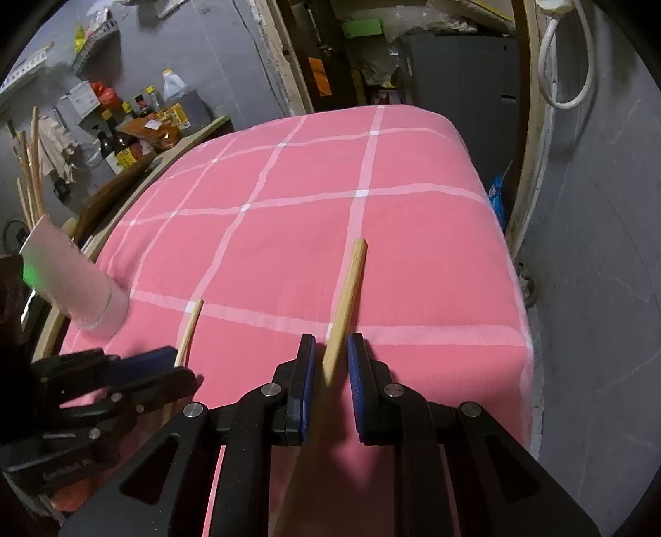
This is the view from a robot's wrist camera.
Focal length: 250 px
- How far away from the viewer does the thicker chopstick at (345, 306) sit?
A) 13.0 centimeters B) 50.0 centimeters C) 98.1 centimeters D) 25.5 centimeters
- A) 13.0 centimeters
- Can you tell how far pixel (435, 274) is from the camera?
A) 13.0 centimeters B) 62.1 centimeters C) 6.0 centimeters D) 28.5 centimeters
- A) 13.0 centimeters
- Pixel (214, 306) — depth?
A) 15.9 centimeters B) 7.3 centimeters C) 3.3 centimeters D) 34.7 centimeters
- A) 15.9 centimeters
- How far into the scene is pixel (382, 460), counting from the camera?
A) 8.5 centimeters B) 4.6 centimeters
- A) 8.5 centimeters
- Please estimate how far the thicker chopstick at (345, 306) lies from pixel (469, 292).
A) 13.1 centimeters B) 6.7 centimeters C) 3.4 centimeters
- B) 6.7 centimeters
- Who is nearer to the camera, pixel (242, 135) or pixel (383, 298)?
A) pixel (242, 135) B) pixel (383, 298)
- B) pixel (383, 298)
- If you stretched a string from pixel (382, 460) straight to pixel (435, 274), how long would it be?
A) 4.5 centimeters B) 9.8 centimeters C) 21.1 centimeters
- B) 9.8 centimeters
- depth of pixel (248, 203)
A) 22.0 centimeters B) 10.8 centimeters
- A) 22.0 centimeters
